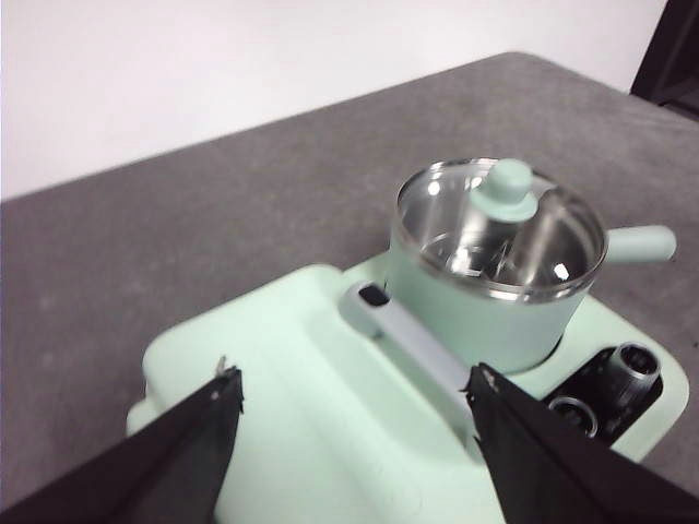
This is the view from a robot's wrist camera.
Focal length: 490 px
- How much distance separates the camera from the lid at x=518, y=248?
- 43.8 centimeters.
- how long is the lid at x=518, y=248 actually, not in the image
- 15.5 centimeters.
